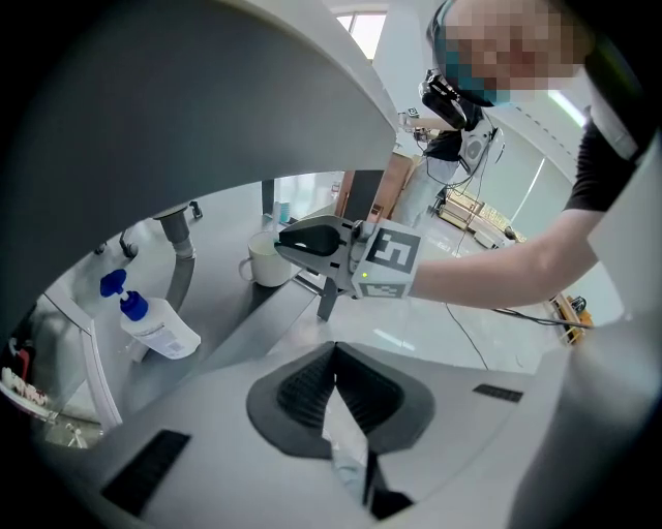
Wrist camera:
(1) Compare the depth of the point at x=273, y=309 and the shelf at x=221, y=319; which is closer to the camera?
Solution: the shelf at x=221, y=319
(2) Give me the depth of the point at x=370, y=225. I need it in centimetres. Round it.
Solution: about 19 centimetres
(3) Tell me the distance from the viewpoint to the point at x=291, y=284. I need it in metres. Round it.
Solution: about 0.67 metres
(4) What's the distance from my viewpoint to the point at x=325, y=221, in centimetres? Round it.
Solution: about 23 centimetres
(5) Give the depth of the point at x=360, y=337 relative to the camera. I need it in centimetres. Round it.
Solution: about 75 centimetres
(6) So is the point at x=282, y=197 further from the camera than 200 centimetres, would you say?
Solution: nope
